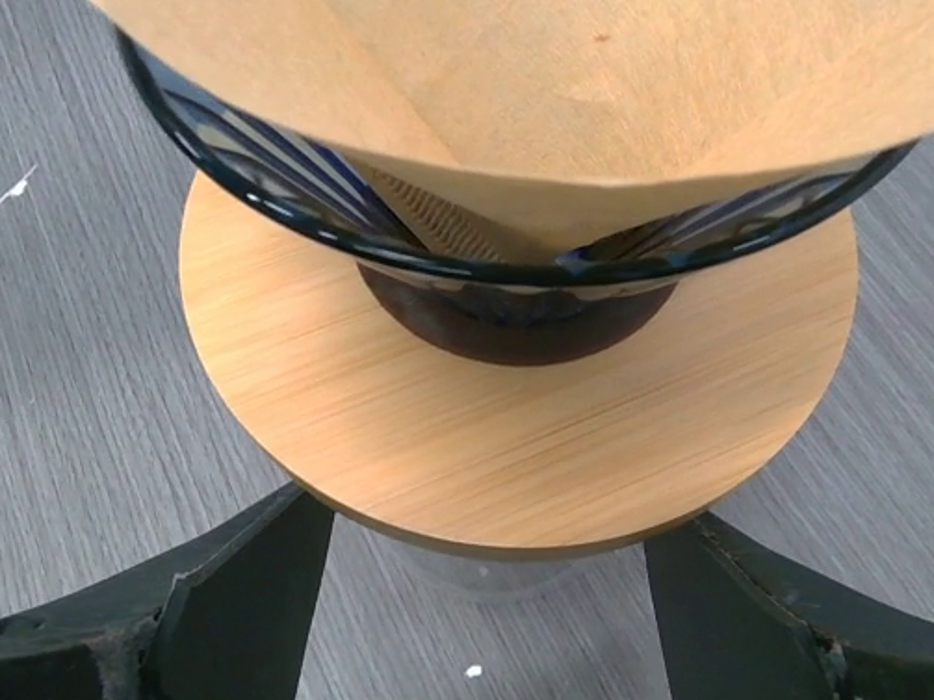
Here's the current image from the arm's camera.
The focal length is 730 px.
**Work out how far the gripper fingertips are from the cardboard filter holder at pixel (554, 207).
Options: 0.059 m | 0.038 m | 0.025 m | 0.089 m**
0.089 m

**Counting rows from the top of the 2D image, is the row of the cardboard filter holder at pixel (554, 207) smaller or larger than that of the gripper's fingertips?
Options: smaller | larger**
smaller

